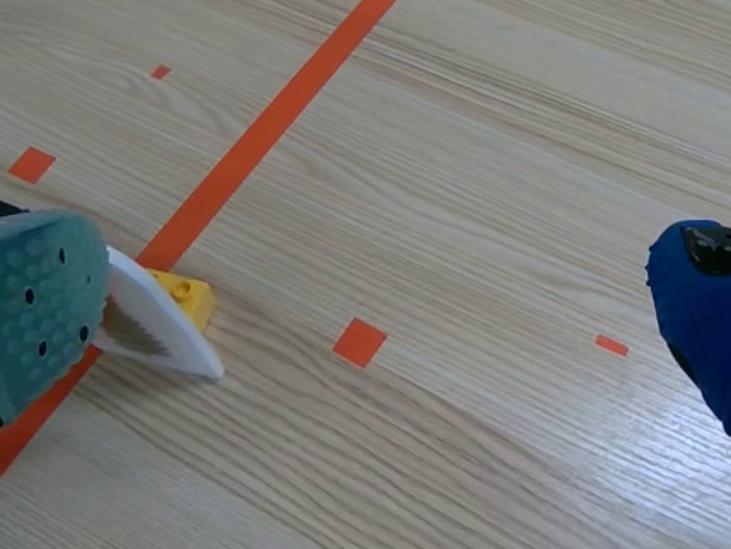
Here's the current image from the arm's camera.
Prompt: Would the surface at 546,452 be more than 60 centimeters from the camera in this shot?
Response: No

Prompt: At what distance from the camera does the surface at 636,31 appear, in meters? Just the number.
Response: 0.398

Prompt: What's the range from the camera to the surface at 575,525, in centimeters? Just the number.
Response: 27.8

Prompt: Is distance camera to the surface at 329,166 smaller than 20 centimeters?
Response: No

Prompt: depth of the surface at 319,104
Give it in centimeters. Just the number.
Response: 39.0

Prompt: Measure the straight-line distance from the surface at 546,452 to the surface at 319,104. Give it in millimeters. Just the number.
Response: 229

